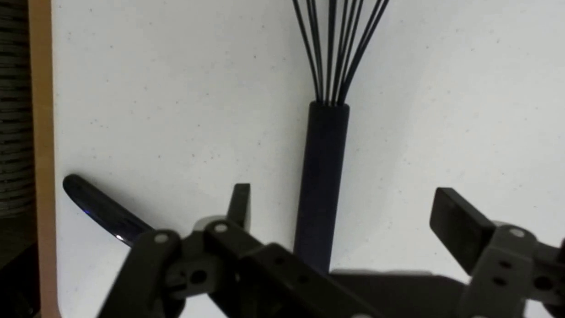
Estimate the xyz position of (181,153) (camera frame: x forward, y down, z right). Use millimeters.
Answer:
(207, -3, -62)

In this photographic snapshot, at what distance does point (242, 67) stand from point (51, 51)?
11.0 cm

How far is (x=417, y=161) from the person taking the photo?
0.211 metres

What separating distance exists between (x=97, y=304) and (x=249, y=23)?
21.7 cm

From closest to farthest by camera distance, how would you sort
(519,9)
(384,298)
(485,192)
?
(384,298) → (519,9) → (485,192)

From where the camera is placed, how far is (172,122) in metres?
0.202

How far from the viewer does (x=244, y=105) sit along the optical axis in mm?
199

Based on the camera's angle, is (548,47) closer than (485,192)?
Yes

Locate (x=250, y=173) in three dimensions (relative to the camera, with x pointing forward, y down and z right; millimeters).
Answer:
(211, 9, -20)

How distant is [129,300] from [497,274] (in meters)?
0.093

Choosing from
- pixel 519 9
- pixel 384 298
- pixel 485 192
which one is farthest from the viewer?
pixel 485 192

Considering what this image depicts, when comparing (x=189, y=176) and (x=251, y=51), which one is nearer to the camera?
(x=251, y=51)

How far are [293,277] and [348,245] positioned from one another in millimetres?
151

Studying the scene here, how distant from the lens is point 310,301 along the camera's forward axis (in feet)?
0.243

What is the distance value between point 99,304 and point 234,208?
0.176 metres

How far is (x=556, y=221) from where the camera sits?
225 mm

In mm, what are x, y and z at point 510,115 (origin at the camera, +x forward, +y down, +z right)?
(203, -26, 138)

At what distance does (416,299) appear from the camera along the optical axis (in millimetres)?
86

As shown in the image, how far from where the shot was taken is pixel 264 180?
0.699 feet

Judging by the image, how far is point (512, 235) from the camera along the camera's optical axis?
113mm

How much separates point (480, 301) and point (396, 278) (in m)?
0.023

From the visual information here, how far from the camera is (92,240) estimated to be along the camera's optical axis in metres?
0.223

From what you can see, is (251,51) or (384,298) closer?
(384,298)
